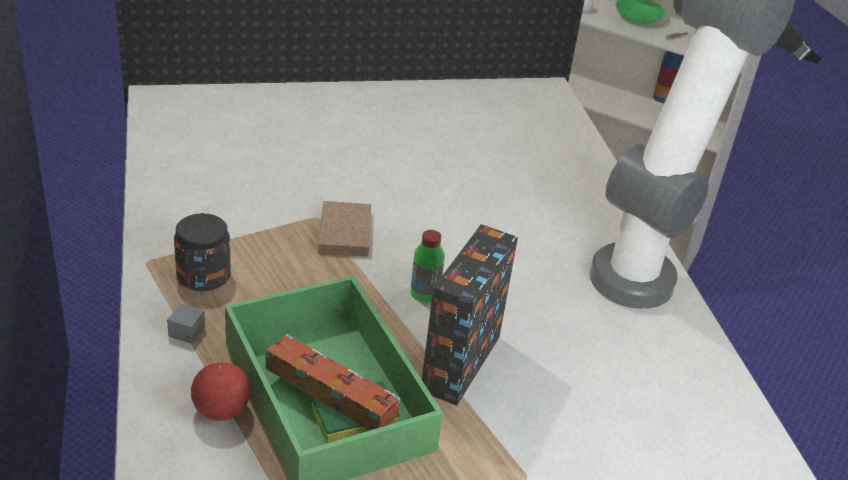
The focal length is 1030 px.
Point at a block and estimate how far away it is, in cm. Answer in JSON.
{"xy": [186, 323], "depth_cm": 150.4}
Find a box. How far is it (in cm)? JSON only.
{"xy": [344, 228], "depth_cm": 174.2}
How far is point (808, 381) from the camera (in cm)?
267.9
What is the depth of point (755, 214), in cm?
327.3
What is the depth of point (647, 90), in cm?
287.6
